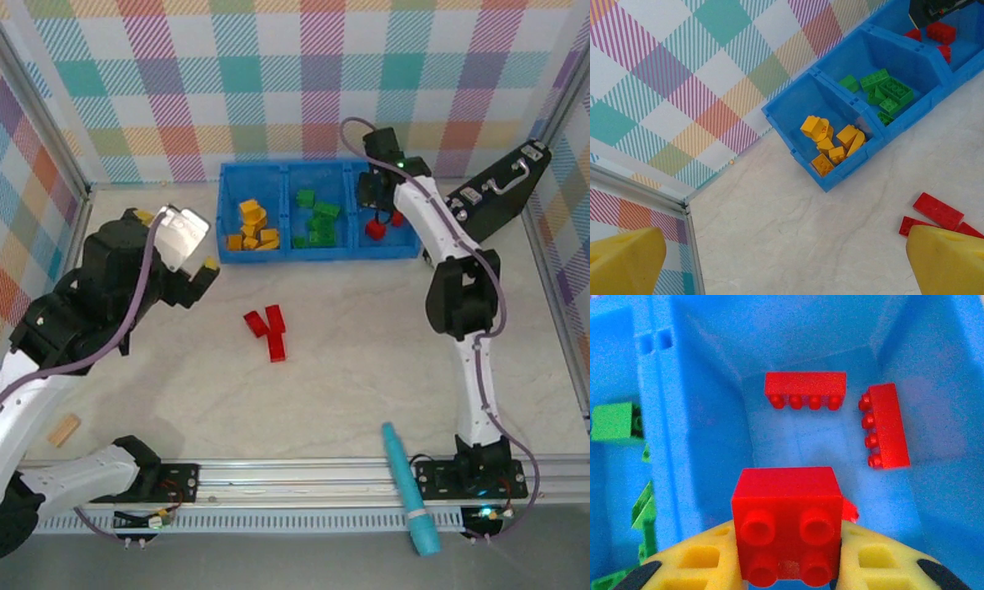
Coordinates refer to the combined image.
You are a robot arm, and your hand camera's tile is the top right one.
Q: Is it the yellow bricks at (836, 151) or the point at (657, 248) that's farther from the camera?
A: the yellow bricks at (836, 151)
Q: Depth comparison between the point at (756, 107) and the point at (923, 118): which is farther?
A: the point at (756, 107)
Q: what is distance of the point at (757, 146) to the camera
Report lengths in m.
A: 0.693 m
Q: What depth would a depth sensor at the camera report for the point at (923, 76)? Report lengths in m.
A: 0.468 m
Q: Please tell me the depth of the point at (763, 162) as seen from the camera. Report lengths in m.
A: 0.651 m
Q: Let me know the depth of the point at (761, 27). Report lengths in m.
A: 0.542 m
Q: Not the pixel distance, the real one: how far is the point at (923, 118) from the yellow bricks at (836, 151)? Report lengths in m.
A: 0.187 m
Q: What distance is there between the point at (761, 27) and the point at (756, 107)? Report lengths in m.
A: 0.204 m
